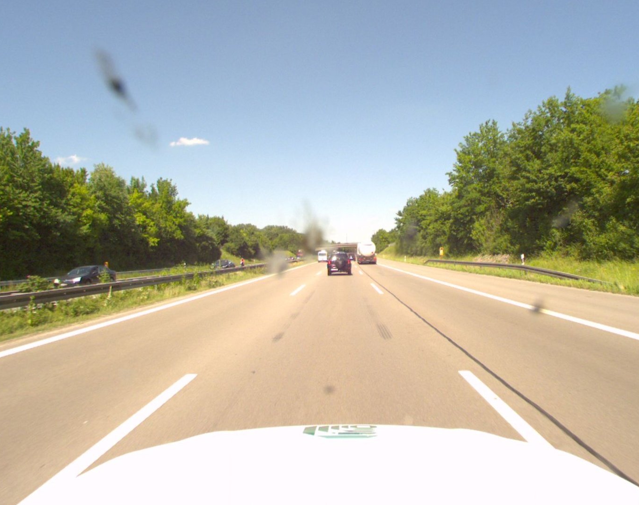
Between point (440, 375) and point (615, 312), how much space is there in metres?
7.55

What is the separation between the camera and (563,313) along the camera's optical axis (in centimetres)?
1073

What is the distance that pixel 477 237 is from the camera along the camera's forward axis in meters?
46.8

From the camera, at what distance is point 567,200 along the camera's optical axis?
29.9 meters

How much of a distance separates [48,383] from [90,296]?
9211 mm

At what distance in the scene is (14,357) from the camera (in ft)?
24.6

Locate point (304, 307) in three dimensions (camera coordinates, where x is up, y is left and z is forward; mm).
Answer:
(-1603, 410, 13307)

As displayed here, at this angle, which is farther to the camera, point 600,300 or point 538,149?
point 538,149

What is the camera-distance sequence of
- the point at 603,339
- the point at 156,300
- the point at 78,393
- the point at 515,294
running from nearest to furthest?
the point at 78,393, the point at 603,339, the point at 515,294, the point at 156,300

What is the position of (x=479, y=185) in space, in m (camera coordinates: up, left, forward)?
(6.96, -17.07, 47.84)

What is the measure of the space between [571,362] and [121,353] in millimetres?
6852

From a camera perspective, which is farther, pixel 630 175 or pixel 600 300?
pixel 630 175

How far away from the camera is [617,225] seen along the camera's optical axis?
73.5 ft

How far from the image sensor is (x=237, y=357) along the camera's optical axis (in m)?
7.02

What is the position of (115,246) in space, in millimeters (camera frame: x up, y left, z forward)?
(718, 26942, 61095)

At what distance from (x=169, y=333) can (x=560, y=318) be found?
847 centimetres

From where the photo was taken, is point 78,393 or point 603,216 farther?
point 603,216

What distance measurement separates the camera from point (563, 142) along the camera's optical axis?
28.5 m

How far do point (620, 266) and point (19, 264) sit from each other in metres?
47.5

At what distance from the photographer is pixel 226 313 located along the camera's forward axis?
12568mm

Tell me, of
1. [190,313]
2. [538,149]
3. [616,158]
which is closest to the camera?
[190,313]

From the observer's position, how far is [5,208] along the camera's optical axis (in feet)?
134

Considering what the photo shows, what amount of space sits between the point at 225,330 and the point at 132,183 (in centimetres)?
7009
